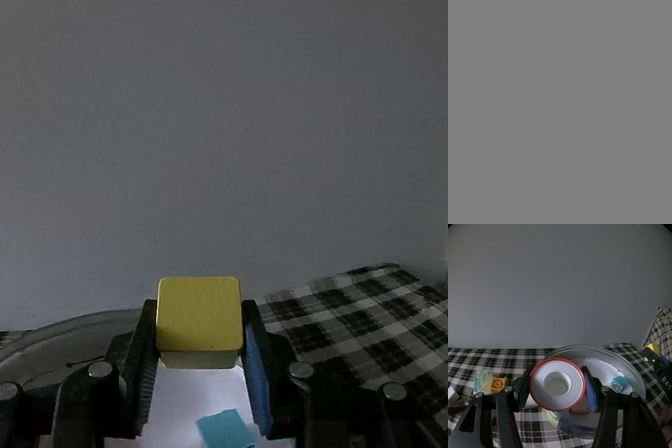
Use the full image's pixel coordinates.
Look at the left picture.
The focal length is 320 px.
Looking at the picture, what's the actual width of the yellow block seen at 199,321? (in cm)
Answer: 3.0
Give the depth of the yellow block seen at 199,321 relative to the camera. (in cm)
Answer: 10.6
